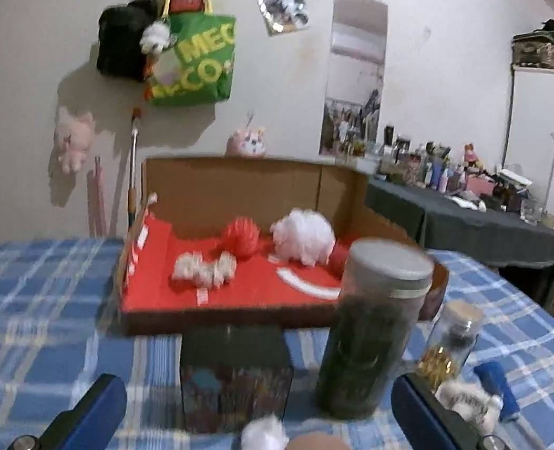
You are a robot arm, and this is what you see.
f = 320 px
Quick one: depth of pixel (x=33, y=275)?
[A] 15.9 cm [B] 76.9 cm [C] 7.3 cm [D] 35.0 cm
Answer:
[D]
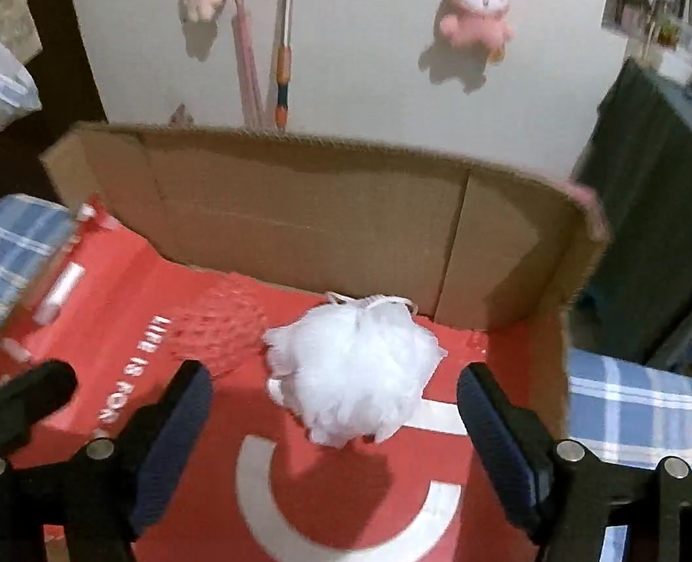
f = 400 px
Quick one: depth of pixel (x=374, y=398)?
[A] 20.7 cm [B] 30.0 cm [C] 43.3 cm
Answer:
[A]
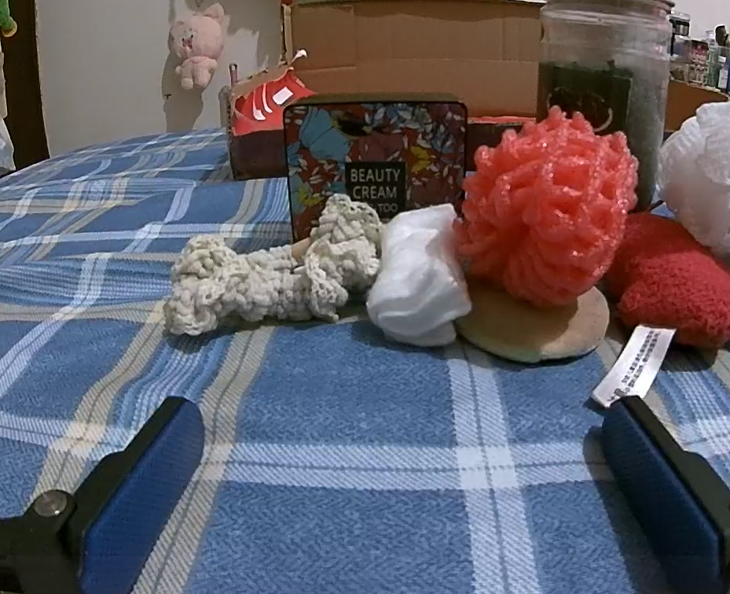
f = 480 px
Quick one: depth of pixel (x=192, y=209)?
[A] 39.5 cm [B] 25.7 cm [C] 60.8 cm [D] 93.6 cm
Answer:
[B]
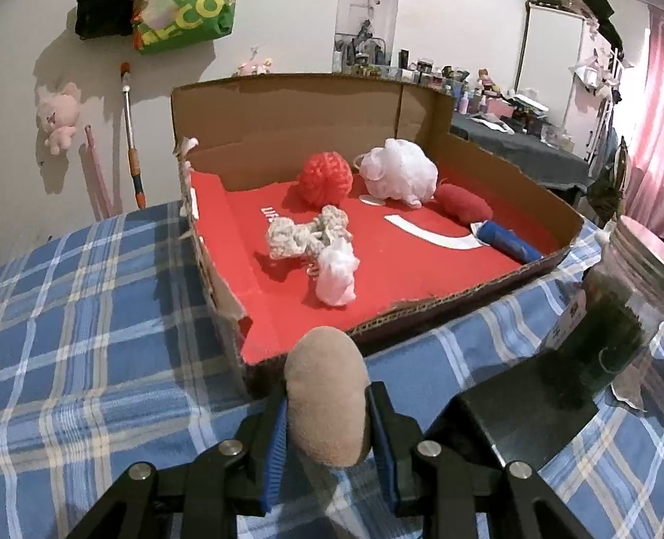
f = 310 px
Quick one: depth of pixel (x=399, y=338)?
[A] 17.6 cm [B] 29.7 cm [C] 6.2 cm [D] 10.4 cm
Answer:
[A]
